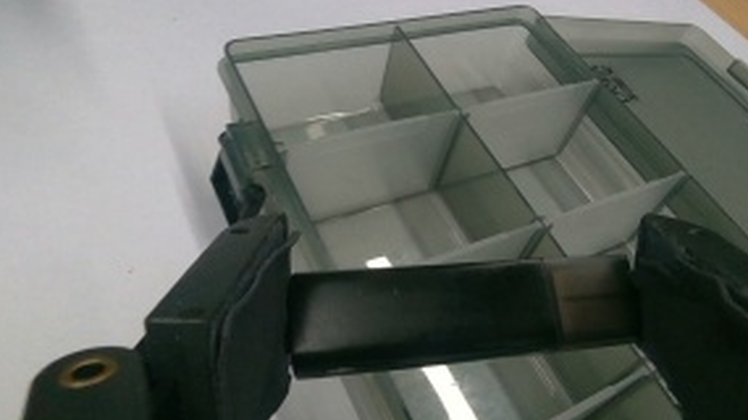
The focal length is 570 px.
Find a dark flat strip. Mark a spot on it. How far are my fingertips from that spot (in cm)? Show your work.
Where the fingertips would meet: at (458, 248), depth ≈ 11.2 cm
Dark flat strip: at (455, 316), depth ≈ 8.4 cm
Forward = object depth - fingertip depth = 8.4 - 11.2 = -2.8 cm
Right of the fingertips ≈ -0.3 cm
Down from the fingertips ≈ 0.8 cm
Total distance = √(forward² + right² + down²) = √((-2.8)² + (-0.3)² + 0.8²) = 2.9 cm
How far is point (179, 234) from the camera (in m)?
0.185
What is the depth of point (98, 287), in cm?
16.8
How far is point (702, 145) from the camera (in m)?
0.272
